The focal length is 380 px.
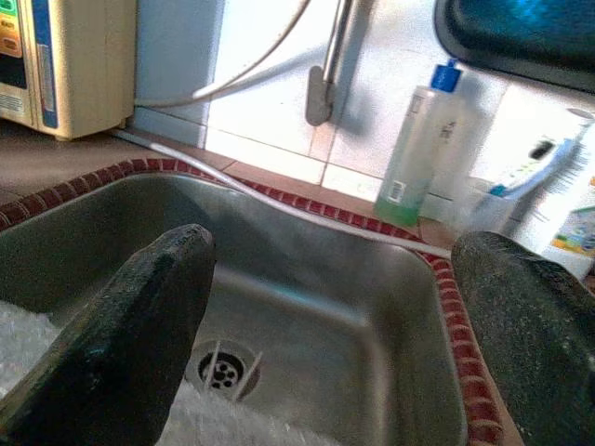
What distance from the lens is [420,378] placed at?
36.0 centimetres

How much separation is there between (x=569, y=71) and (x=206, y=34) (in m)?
0.452

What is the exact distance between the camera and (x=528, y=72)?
42.8 cm

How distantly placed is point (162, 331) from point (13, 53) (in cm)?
48.3

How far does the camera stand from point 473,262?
0.093 meters

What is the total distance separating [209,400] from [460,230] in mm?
395

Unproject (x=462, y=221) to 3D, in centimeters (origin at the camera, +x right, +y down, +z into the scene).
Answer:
(21.1, 0.9, 47.2)

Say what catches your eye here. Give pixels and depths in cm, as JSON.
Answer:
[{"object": "sink drain", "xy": [224, 367], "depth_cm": 42.8}]

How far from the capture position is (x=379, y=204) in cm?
50.6

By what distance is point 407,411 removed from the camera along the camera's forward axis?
0.361 metres

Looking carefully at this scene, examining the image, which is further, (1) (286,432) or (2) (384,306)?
(2) (384,306)

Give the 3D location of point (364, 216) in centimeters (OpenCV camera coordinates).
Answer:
(9.2, 0.3, 50.5)

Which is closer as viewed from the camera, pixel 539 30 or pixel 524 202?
pixel 539 30

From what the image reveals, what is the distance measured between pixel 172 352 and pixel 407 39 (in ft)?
1.643

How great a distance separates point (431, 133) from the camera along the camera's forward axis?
44.9cm

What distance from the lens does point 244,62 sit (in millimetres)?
526

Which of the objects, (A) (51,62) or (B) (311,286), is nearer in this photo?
(A) (51,62)

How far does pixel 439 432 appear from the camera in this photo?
28.9 cm
